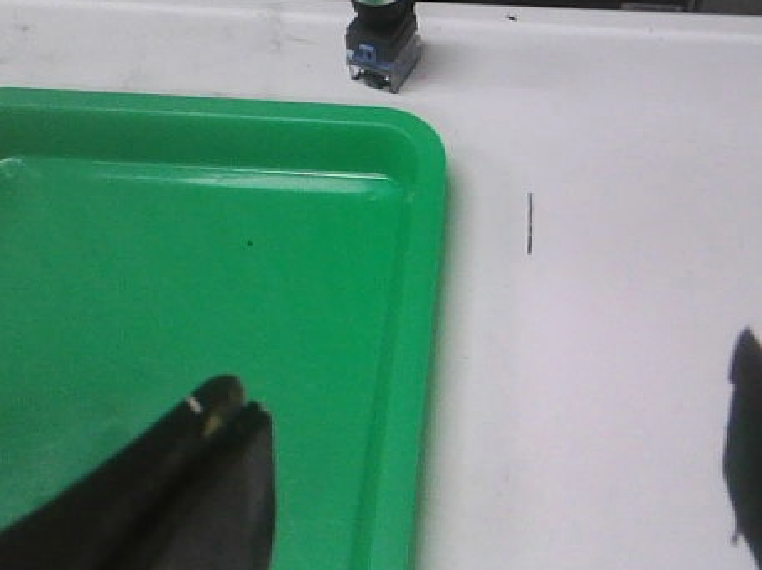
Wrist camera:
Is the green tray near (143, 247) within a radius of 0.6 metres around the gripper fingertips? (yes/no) yes
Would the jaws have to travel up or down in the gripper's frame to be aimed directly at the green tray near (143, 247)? down
